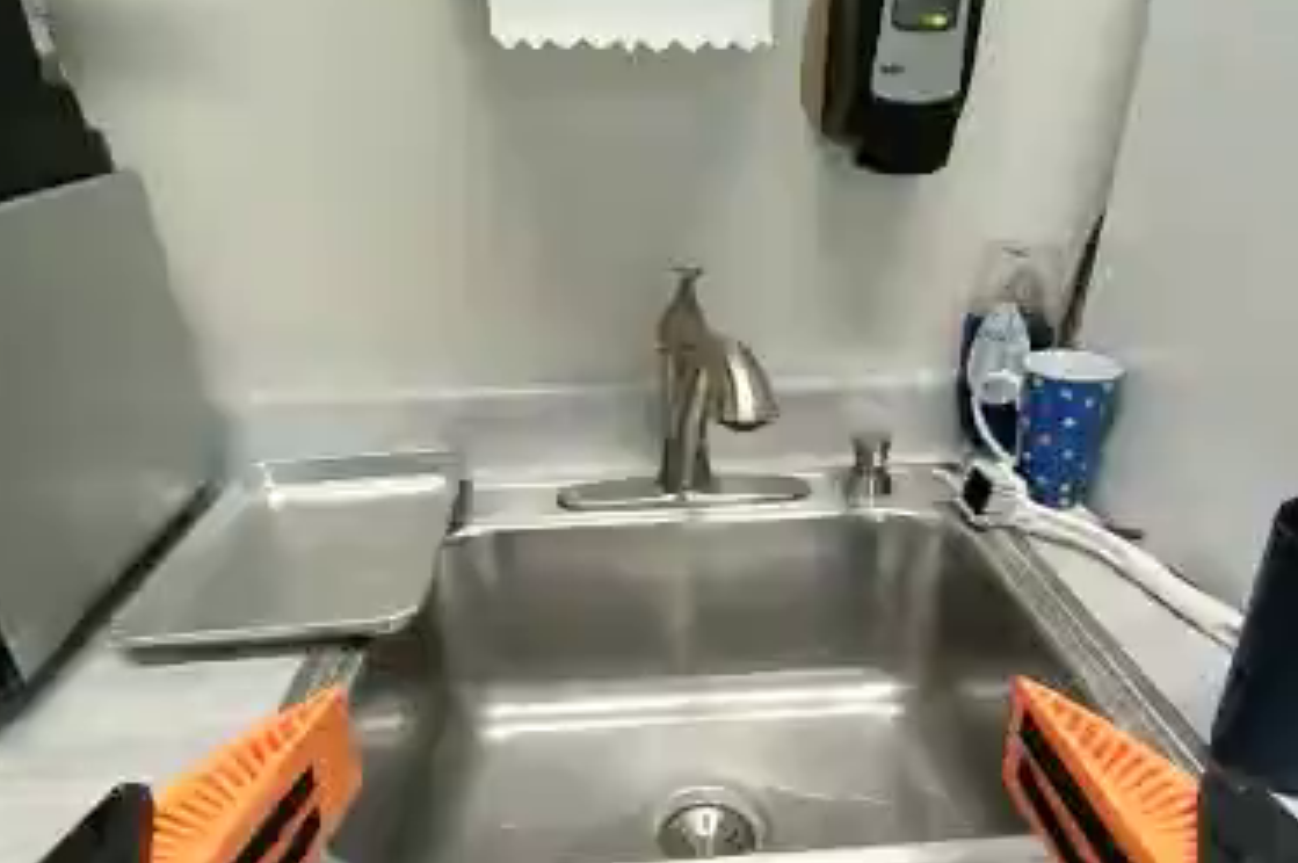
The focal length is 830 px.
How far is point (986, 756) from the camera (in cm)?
74.3
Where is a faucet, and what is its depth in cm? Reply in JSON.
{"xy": [715, 377], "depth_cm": 63.1}
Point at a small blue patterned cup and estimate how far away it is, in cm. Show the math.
Location: (1070, 391)
Opposite edges: (1021, 415), (1101, 437)
Apparent size = sqrt((1101 - 1021)**2 + (437 - 415)**2) = 83 px
Real size ~ 7.6 cm
Depth = focal length * real size / apparent size = 830 * 7.6 / 83 = 76.0 cm
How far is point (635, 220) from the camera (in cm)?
83.7
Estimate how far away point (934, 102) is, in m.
0.718
